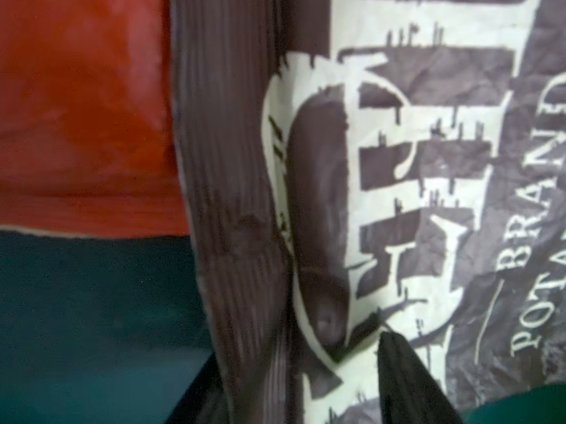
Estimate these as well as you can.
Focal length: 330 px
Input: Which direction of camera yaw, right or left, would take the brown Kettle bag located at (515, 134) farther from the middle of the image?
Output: left
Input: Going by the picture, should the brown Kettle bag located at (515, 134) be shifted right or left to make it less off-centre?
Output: left
